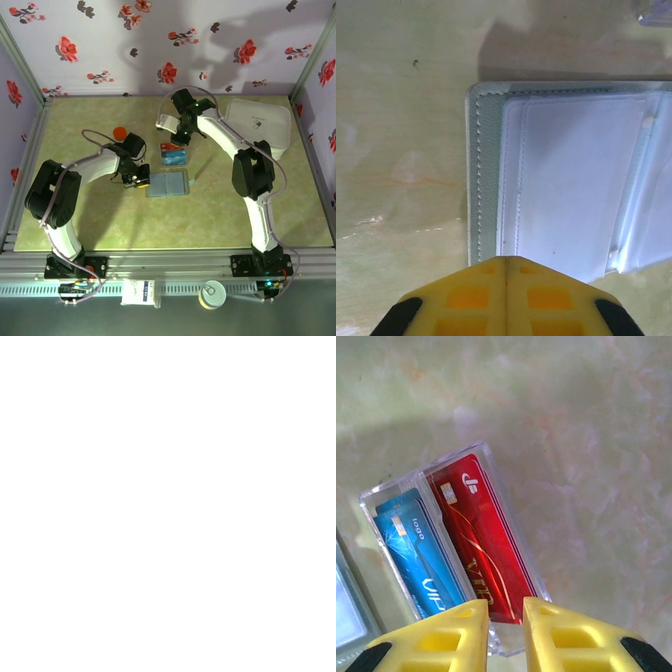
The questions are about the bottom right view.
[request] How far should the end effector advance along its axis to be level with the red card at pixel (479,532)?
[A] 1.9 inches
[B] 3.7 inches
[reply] A
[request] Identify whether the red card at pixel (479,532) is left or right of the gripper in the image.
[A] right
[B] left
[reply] B
